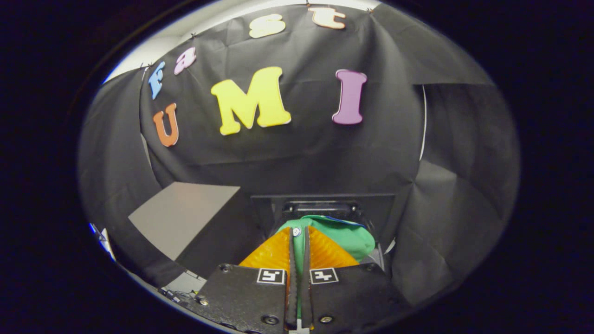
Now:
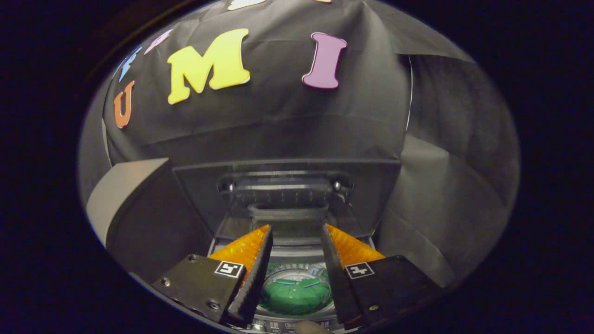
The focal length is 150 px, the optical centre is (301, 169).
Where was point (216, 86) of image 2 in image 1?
[263, 124]
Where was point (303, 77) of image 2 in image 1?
[333, 116]
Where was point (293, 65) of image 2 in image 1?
[324, 104]
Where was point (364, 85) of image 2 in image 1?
[383, 118]
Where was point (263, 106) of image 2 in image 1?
[303, 141]
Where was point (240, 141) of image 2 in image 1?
[284, 169]
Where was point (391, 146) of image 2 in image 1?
[407, 172]
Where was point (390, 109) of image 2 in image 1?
[406, 139]
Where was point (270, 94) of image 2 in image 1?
[308, 132]
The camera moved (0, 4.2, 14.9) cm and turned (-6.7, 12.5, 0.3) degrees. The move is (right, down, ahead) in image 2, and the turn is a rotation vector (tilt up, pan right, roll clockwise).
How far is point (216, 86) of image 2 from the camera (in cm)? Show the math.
Match in image 1: (263, 124)
Lens distortion: too large to triangulate
Depth by eye ≈ 38.0 cm
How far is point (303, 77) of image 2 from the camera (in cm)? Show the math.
Match in image 1: (333, 116)
Lens distortion: too large to triangulate
Depth by eye ≈ 43.4 cm
